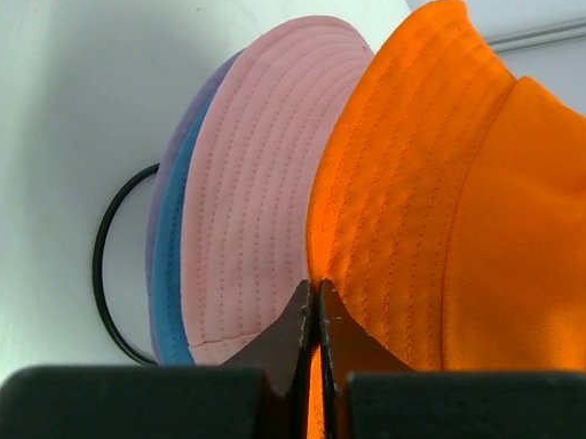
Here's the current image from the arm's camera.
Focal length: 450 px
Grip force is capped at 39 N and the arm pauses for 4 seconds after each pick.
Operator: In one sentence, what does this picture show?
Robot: It shows a close view of several stitched fabric hats in different colours, with the dark fingers of your gripper in front of them.
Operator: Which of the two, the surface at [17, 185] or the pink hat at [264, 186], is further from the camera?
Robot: the surface at [17, 185]
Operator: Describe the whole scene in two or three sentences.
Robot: Fabric items with rows of stitching, which look like hats, are lined up one behind another against a pale background. An orange one is nearest, with pink, blue and purple ones behind it, and a thin black curve shows at their left. Your dark gripper fingers reach in from the bottom of the view.
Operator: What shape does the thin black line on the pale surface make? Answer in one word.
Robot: Curved
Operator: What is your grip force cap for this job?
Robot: 39 N
